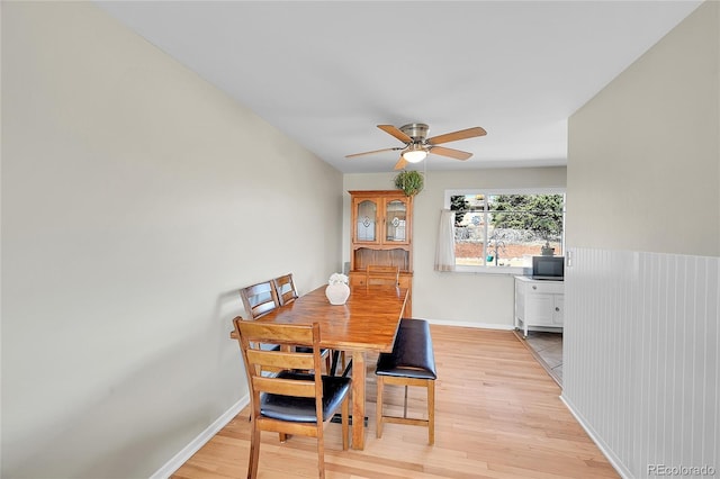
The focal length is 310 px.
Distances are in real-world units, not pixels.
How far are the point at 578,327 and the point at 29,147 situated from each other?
3.26m

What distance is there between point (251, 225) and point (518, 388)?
274cm

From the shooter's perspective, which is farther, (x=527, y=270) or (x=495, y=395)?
(x=527, y=270)

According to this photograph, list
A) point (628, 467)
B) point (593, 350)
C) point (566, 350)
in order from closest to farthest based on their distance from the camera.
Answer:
point (628, 467)
point (593, 350)
point (566, 350)

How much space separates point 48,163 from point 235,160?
1189 mm

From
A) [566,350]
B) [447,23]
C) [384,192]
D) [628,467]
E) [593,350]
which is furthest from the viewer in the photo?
[384,192]

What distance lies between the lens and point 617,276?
1.83 m

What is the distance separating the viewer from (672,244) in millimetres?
1452

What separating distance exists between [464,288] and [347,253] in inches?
75.5

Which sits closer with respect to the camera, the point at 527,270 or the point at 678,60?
the point at 678,60

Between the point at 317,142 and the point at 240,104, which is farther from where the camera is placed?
the point at 317,142

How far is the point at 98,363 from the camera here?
4.50 ft

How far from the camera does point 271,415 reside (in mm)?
1588

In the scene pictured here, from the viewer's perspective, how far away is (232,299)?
2.30 metres

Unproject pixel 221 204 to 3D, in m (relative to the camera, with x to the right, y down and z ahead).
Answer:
(-0.98, -0.25, 2.15)

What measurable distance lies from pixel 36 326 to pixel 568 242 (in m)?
3.30

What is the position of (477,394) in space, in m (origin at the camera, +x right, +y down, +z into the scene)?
(1.01, 1.33, 2.62)

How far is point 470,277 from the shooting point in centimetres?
462

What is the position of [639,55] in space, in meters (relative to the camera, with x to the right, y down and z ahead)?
(1.49, -0.98, 1.63)

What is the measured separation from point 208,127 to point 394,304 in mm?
1887

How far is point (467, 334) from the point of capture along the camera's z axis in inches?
166

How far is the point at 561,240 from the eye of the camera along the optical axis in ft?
14.4

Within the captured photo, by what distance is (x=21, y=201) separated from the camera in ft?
3.64
